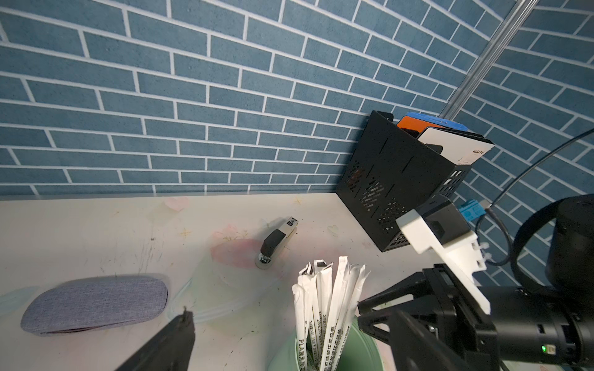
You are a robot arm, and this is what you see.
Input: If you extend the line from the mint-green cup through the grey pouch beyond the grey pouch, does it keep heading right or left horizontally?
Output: left
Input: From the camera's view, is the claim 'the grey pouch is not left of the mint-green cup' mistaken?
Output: yes
